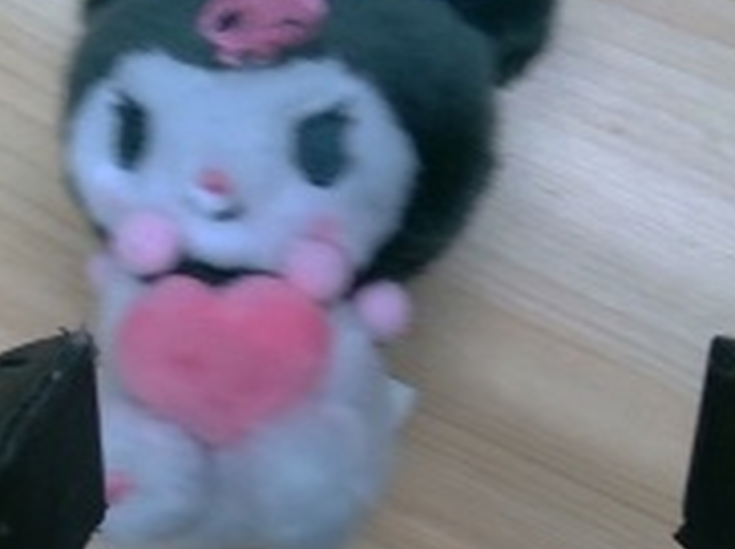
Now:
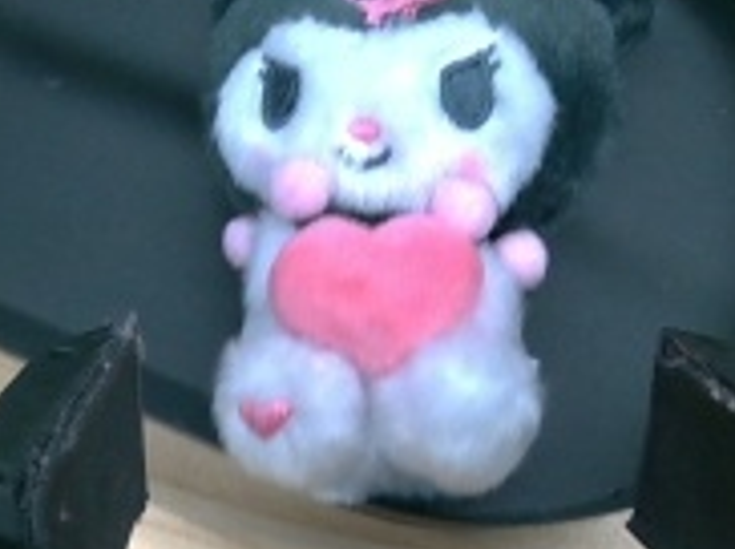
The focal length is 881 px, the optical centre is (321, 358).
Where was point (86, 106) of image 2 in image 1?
out of view
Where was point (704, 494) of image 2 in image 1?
on the gripper
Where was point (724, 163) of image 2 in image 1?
out of view
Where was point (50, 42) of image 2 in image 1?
out of view
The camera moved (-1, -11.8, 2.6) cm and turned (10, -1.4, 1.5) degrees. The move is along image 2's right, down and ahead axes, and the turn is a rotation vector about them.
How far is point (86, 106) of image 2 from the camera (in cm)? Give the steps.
Same point in image 1: out of view, so can't triangulate
Estimated depth ≈ 18.9 cm
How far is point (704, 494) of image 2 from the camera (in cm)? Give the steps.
Same point in image 1: it moves with the camera, so can't triangulate
Estimated depth ≈ 8.9 cm
